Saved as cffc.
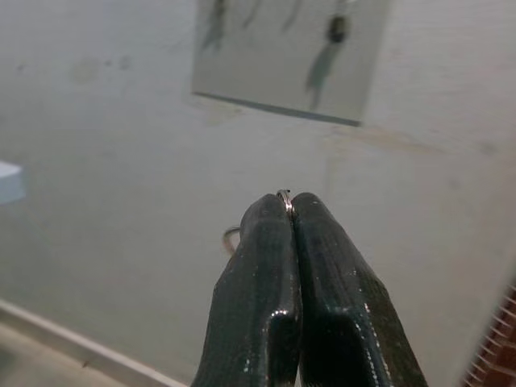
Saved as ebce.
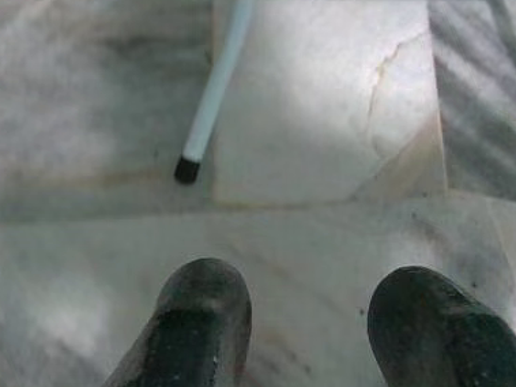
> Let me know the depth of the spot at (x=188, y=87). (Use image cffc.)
The camera is 23.1 inches from the spot at (x=188, y=87).
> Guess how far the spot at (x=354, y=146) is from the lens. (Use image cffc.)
About 20.4 inches from the camera.
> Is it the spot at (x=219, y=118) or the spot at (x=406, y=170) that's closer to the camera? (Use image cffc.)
The spot at (x=406, y=170) is nearer.
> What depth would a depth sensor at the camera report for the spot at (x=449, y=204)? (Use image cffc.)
The depth is 19.7 inches.
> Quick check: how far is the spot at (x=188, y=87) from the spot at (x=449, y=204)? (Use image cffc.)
My estimate is 18.7 inches.
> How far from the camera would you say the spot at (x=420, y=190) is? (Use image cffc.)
Around 20.0 inches.
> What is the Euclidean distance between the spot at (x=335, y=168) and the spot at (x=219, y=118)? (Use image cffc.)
Roughly 8.7 inches.
